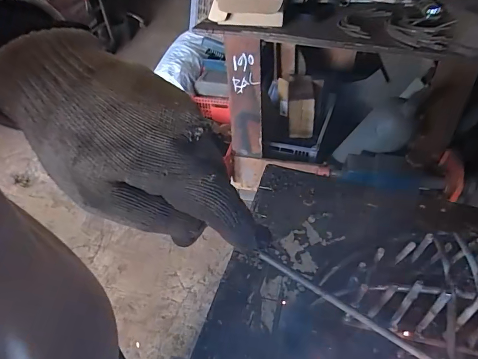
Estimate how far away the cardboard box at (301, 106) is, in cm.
163.9
